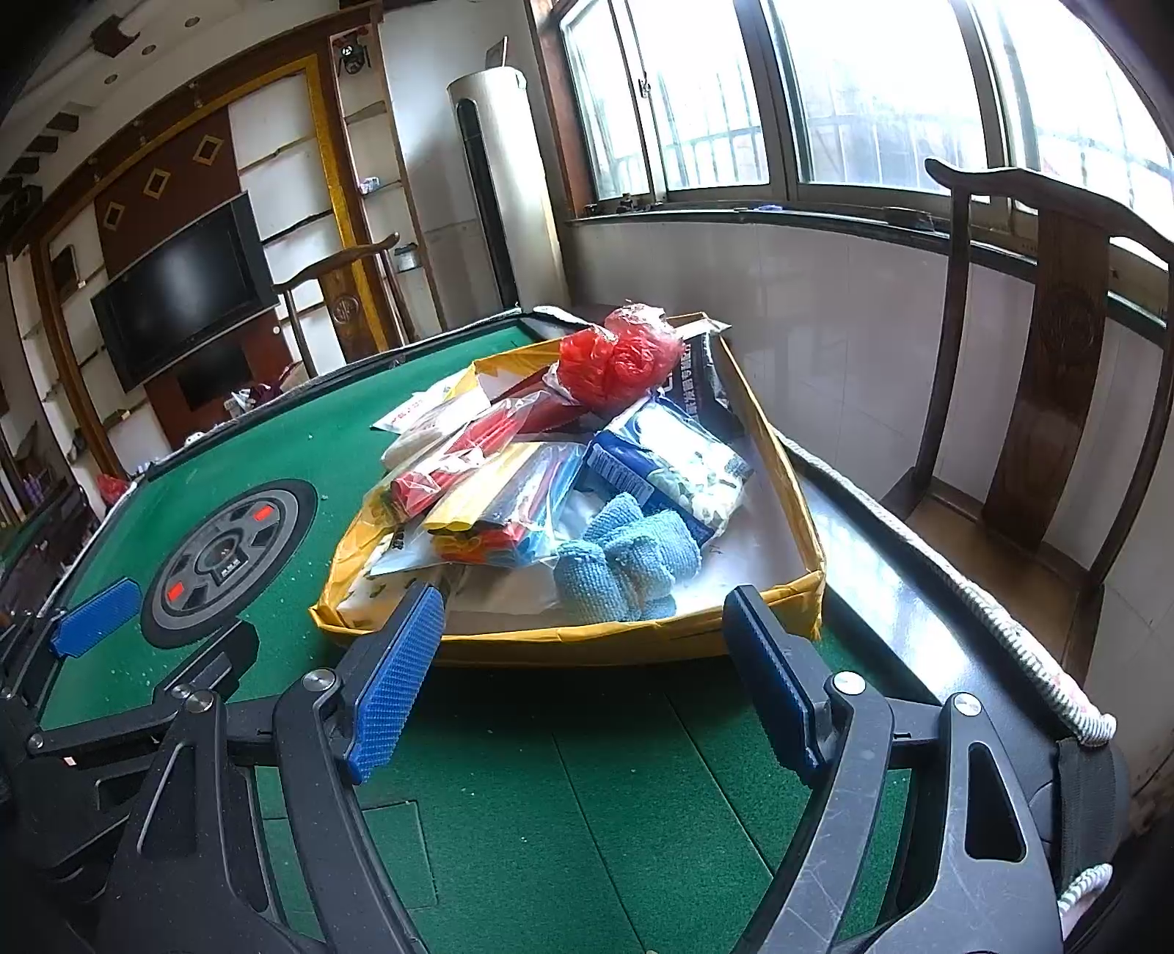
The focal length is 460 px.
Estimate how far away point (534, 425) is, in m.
0.250
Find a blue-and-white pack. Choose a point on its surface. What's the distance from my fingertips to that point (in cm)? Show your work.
Where the fingertips would meet: at (581, 606), depth ≈ 12.9 cm
Blue-and-white pack: at (654, 455), depth ≈ 21.9 cm
Forward = object depth - fingertip depth = 21.9 - 12.9 = 9.0 cm
Right of the fingertips ≈ 3.6 cm
Down from the fingertips ≈ -4.9 cm
Straight-line distance = sqrt(forward^2 + right^2 + down^2) = sqrt(9.0^2 + 3.6^2 + (-4.9)^2) = 10.9 cm
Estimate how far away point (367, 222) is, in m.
1.870
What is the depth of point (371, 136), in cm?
165.3
